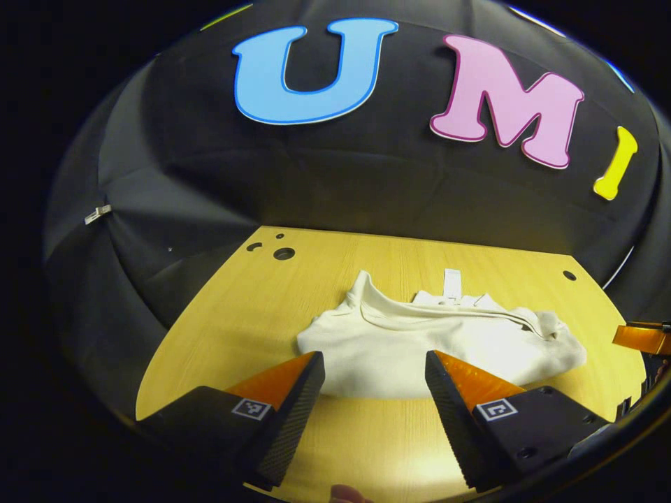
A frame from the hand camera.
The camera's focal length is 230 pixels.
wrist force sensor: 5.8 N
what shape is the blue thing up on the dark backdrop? it's shaped like a capital letter u.
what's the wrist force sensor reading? the wrist force sensor reads 5.8 N.
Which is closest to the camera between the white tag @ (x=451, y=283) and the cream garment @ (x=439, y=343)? the cream garment
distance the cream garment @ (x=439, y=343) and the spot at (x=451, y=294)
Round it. about 16cm
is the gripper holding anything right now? no, the jaws are open and there's nothing gripped between them.
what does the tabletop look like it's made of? light wood or wood laminate
